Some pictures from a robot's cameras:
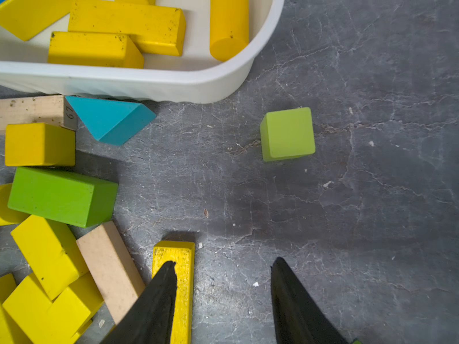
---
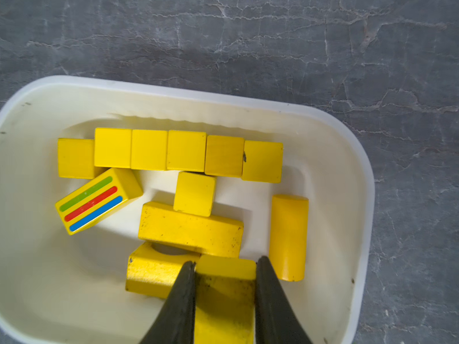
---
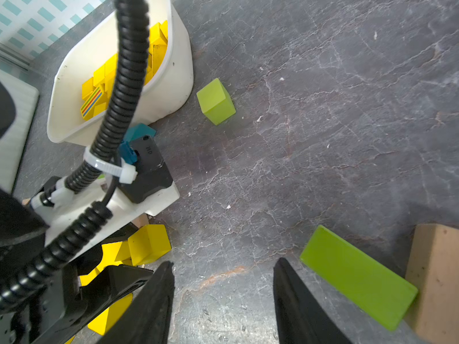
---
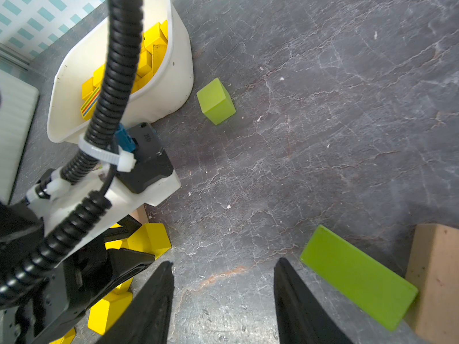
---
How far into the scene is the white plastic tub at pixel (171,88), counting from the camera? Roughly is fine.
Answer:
The depth is 9 inches.
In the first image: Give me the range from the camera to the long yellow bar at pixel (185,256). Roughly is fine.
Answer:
Estimated at 6 inches.
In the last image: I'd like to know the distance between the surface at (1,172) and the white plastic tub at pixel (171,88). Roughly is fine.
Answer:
Close to 19 inches.
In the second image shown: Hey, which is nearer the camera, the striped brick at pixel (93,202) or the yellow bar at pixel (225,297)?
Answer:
That's the yellow bar.
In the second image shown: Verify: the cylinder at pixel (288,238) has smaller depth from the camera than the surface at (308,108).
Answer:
No.
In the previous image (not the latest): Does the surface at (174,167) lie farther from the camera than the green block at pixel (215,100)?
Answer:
Yes.
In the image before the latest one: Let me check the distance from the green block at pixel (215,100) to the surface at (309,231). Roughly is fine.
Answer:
Around 6 inches, point to point.
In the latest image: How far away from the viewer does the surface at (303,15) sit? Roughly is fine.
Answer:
Its depth is about 9 inches.
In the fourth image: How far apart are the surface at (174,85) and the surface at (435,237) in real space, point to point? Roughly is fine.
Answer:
Around 10 inches.
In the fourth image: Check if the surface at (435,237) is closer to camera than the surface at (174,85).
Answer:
Yes.
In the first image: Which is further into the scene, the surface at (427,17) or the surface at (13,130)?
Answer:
The surface at (427,17) is deeper.
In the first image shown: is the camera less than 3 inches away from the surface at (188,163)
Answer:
No.
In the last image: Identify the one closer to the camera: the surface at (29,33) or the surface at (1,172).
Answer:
The surface at (1,172) is closest.
